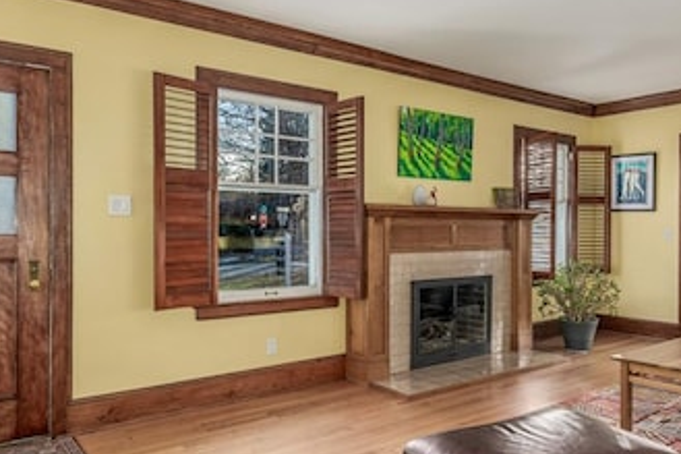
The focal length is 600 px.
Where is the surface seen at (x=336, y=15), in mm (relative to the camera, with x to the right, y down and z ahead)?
(-11, -1408, 4057)

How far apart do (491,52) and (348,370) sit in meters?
2.76

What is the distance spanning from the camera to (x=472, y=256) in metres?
5.20

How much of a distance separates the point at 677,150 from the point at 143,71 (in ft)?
16.6

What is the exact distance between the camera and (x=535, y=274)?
5916 millimetres

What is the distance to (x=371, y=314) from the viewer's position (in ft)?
14.7

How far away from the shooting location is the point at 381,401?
13.3 feet

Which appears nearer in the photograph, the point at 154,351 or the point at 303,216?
the point at 154,351

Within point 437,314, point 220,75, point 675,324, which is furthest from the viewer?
point 675,324

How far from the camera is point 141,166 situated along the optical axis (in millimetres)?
3816

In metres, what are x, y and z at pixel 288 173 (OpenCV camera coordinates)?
(-0.36, -0.39, 4.49)

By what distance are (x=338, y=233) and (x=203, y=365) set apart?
130 cm

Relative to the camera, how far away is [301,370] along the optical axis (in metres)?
4.42

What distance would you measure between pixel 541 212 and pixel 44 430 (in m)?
4.58

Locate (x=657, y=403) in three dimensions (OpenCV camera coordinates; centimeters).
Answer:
(210, 116, 379)

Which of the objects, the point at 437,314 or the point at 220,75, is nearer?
the point at 220,75

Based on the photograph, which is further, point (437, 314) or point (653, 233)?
point (653, 233)

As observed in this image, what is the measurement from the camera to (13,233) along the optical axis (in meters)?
3.42

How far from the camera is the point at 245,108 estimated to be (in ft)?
14.1

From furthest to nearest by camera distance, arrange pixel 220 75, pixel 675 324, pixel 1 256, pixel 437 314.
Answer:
pixel 675 324 > pixel 437 314 > pixel 220 75 > pixel 1 256

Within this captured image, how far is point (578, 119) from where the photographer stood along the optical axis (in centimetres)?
647

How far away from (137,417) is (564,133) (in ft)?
16.1

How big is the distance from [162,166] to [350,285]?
4.97 ft
